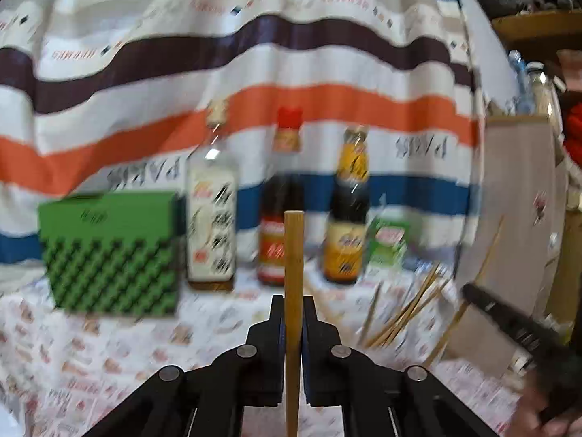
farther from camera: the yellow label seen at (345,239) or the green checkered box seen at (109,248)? The yellow label.
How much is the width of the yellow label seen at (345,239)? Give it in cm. 6.0 centimetres.
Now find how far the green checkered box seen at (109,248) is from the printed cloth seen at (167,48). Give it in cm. 26.4 centimetres.
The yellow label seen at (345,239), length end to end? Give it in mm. 87 millimetres.
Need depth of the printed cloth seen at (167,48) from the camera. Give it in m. 0.230 metres.
